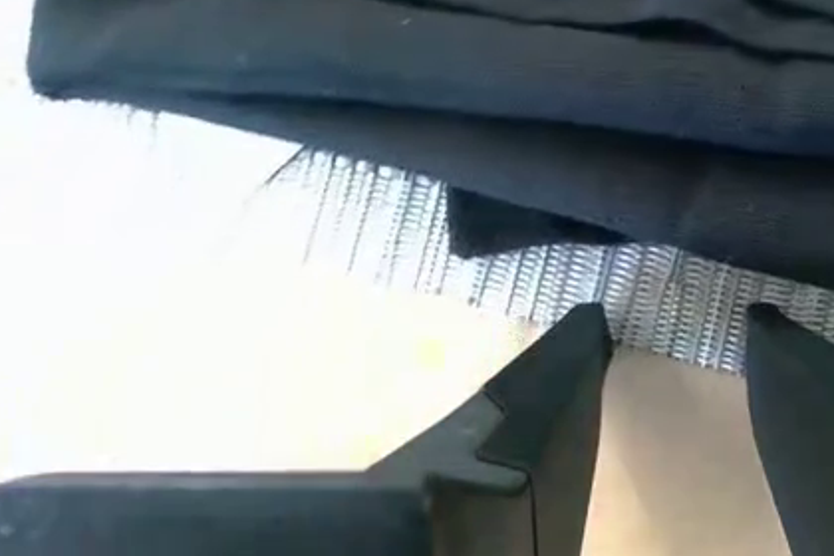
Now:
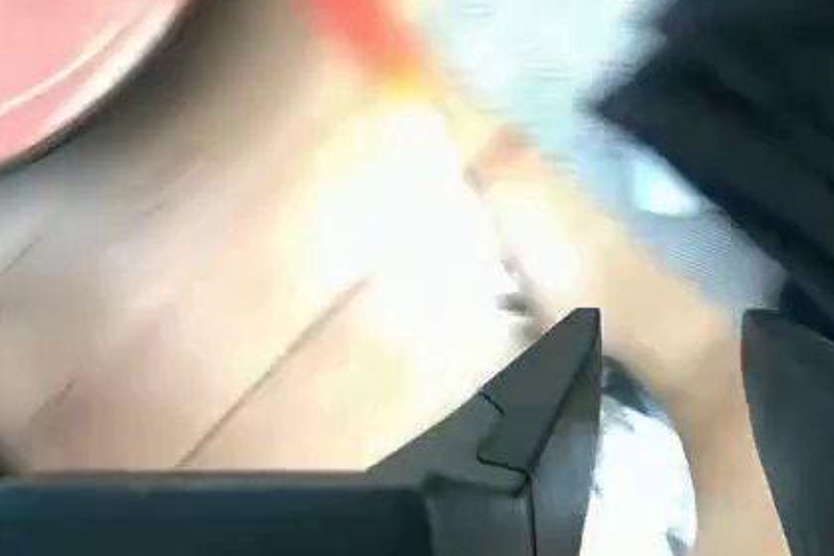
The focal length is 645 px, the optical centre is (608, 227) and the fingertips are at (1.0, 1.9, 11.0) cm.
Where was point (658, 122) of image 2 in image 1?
[100, 52]
